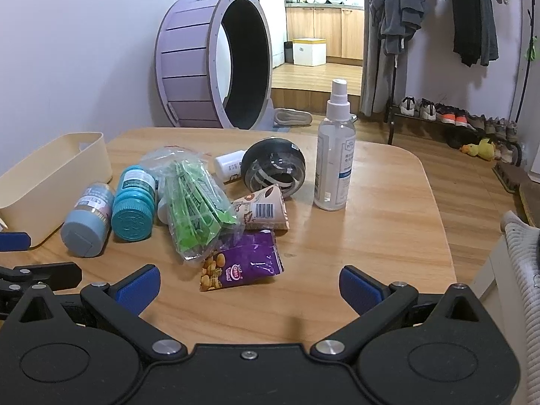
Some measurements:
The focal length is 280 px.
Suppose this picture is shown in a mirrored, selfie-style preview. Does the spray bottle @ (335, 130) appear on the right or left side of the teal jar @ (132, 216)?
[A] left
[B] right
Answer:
A
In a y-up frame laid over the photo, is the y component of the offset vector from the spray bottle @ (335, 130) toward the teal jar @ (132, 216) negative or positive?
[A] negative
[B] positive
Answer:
A
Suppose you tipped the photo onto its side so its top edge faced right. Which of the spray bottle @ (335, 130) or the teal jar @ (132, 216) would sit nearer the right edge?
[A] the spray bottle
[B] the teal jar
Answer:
A
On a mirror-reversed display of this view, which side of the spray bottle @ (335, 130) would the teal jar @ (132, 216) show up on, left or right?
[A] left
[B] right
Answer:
B
